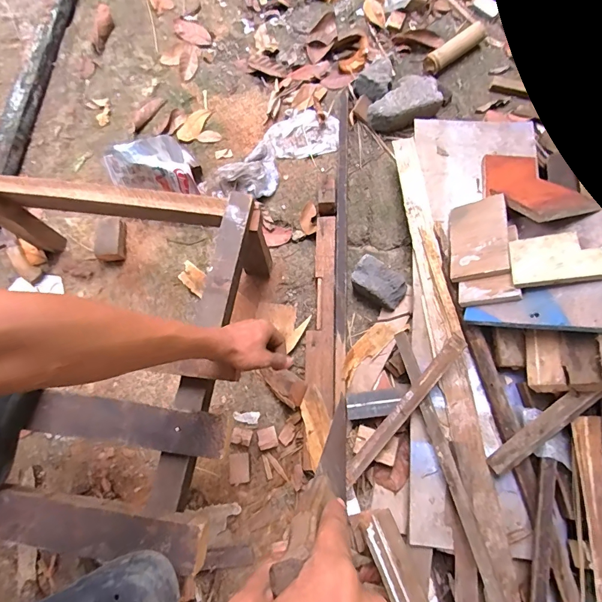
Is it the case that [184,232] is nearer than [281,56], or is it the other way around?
[184,232]

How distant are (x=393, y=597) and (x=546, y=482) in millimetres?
332

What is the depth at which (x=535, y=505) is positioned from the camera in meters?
0.673

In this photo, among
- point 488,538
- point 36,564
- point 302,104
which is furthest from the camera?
point 302,104

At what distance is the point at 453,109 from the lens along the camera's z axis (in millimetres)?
1028

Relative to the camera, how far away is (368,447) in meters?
0.753

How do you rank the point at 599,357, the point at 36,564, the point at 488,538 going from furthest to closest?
the point at 36,564 → the point at 488,538 → the point at 599,357

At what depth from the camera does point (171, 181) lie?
888mm

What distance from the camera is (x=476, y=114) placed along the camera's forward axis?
1.023 meters

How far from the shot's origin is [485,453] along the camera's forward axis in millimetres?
739

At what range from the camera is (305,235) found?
96.5 centimetres

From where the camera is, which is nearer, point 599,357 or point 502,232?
point 599,357

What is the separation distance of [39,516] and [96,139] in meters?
0.937

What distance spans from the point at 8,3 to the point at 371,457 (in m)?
1.667

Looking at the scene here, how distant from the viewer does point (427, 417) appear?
0.750 m

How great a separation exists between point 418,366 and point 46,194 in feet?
2.595

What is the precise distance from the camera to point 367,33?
110.3 cm

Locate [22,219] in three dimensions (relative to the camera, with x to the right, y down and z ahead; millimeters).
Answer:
(-590, -172, 818)

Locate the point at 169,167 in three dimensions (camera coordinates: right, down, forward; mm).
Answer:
(-298, -304, 879)

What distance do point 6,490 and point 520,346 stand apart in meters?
0.877

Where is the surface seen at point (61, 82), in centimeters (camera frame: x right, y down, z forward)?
(-68.2, -62.2, 110.0)

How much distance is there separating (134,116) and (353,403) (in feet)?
3.142
